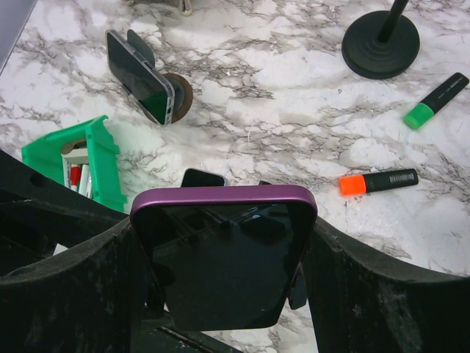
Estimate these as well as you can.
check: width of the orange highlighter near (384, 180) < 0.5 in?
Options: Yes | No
No
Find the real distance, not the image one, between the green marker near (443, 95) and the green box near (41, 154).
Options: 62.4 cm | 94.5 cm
62.4 cm
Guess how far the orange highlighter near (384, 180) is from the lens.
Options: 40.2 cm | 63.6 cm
40.2 cm
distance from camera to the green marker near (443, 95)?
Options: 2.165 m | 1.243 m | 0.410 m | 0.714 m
0.410 m
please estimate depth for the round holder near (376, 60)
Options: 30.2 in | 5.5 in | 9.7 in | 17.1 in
17.1 in
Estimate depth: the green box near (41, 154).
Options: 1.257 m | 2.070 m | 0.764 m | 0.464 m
0.464 m
